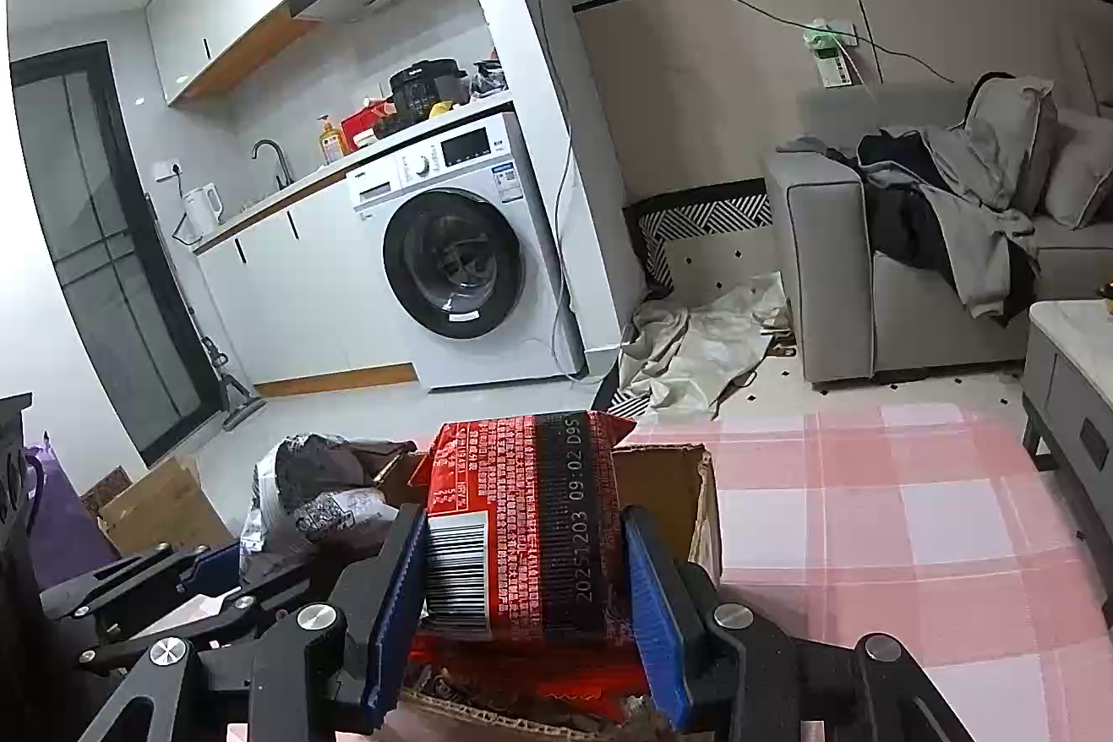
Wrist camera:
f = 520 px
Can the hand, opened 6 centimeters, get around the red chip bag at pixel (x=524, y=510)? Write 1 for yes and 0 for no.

1

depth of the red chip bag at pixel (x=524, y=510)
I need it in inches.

4.4 inches

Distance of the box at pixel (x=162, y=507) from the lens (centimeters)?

119.9 centimeters

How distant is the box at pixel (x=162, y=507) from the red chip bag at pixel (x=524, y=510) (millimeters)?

1534 millimeters

